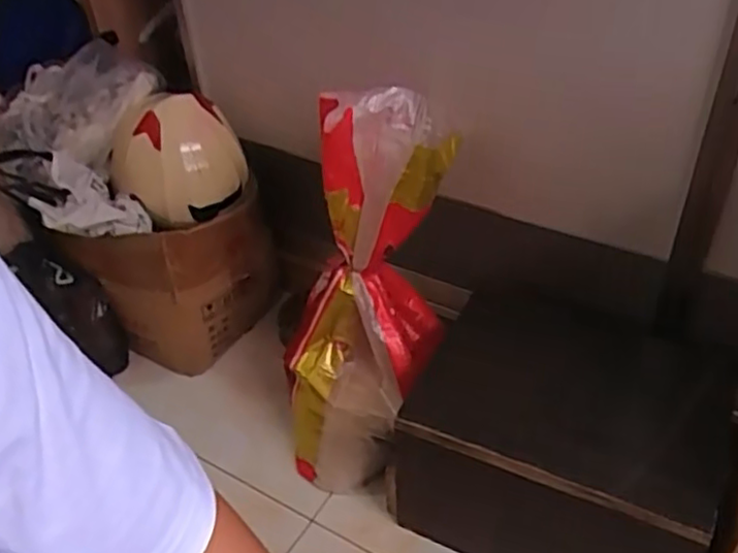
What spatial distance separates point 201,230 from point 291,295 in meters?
0.357

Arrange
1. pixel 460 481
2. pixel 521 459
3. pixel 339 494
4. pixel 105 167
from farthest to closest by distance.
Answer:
pixel 105 167, pixel 339 494, pixel 460 481, pixel 521 459

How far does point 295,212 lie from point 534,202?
0.576 meters

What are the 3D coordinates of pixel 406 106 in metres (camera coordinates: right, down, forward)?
(0.057, -0.260, 1.083)

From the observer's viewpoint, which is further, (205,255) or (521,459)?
(205,255)

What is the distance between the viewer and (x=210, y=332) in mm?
1374

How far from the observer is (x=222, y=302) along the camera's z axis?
134.6cm

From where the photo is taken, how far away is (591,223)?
3.656ft

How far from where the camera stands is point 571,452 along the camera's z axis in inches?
34.13

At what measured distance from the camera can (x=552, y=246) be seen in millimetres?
1168

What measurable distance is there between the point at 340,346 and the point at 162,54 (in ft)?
2.723

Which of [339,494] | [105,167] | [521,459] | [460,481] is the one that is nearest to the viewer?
[521,459]

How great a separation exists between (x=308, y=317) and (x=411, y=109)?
0.377m

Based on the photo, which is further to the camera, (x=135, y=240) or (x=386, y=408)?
(x=135, y=240)

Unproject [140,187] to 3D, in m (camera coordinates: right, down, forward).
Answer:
(-0.408, -0.160, 1.264)

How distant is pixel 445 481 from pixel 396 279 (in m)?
0.317

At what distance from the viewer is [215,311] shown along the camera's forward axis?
134.7 centimetres

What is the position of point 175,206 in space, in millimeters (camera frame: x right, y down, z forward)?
(-342, -123, 1251)

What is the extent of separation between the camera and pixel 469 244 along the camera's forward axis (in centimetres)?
125.7

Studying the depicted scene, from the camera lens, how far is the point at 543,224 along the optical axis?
1160mm

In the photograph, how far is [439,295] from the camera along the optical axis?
134.5 cm

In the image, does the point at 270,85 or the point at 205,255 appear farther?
the point at 270,85

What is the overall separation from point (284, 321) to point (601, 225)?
0.648 m
